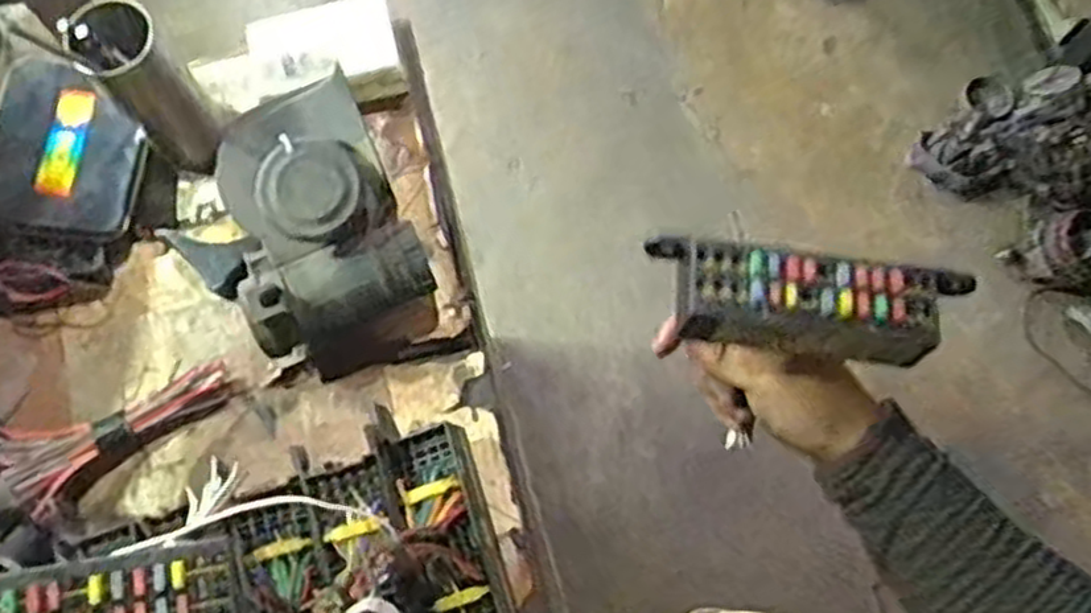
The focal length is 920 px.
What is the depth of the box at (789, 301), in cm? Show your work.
Edges: (642, 244), (976, 288)
Real size ≈ 15.5 cm
Apparent size = √((976 - 642)² + (288 - 244)²) = 337 px
Depth = focal length × real size / apparent size = 920 × 15.5 / 337 = 42.3 cm
